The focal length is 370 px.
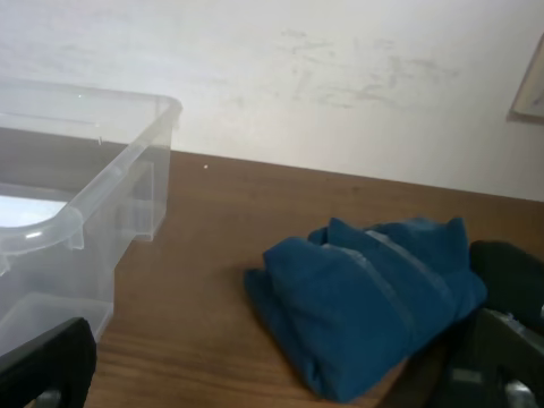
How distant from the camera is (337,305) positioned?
0.263 metres

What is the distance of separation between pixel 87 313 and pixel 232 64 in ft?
1.405

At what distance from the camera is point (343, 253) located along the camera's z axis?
30.3 centimetres

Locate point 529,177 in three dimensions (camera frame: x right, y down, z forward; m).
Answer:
(0.429, -0.044, 0.609)

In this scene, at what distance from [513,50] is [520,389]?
589 mm

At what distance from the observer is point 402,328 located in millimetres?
274

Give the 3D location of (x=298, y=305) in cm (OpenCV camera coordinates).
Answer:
(1.9, 7.3, 26.6)

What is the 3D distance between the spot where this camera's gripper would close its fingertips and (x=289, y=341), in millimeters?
204

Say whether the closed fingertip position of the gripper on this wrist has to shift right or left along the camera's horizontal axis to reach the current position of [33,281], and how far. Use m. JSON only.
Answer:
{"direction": "left", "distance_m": 0.139}

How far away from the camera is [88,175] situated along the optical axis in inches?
17.62

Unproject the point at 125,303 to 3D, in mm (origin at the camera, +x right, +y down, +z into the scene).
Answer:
(-130, 88, 325)

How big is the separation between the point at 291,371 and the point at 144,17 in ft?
1.712

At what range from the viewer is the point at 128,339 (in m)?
0.293

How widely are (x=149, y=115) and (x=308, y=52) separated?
0.873ft

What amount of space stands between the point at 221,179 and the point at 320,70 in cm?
22.2

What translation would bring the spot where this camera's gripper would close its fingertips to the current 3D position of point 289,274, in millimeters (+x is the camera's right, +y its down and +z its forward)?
(14, 19, 183)

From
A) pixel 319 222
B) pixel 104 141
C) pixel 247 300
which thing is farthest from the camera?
pixel 319 222

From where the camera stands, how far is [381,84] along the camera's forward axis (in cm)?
55.6

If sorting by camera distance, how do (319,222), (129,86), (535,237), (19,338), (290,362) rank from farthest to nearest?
(129,86)
(535,237)
(319,222)
(290,362)
(19,338)

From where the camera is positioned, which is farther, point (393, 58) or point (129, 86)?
point (129, 86)

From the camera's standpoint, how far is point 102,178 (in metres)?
0.235

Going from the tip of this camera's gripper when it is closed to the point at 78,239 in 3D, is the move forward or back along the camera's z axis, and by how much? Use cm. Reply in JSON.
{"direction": "forward", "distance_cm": 10.9}

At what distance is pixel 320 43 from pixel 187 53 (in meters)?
0.201

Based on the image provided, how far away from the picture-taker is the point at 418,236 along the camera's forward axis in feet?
1.225

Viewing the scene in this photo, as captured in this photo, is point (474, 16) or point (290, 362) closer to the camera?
point (290, 362)

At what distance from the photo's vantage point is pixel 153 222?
40.4 cm
